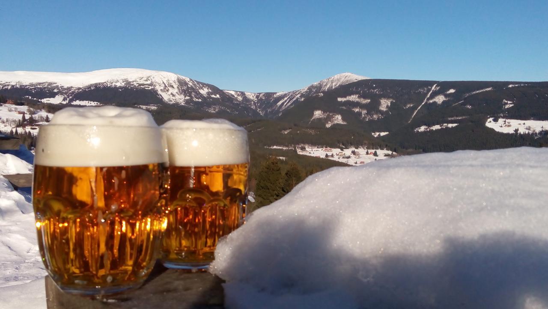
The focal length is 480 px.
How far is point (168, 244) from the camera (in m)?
0.38
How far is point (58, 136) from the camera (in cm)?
37.0
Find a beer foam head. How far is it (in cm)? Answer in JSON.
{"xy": [100, 138], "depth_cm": 37.0}
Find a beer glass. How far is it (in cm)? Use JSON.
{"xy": [98, 202], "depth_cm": 37.0}
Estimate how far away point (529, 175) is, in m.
0.37
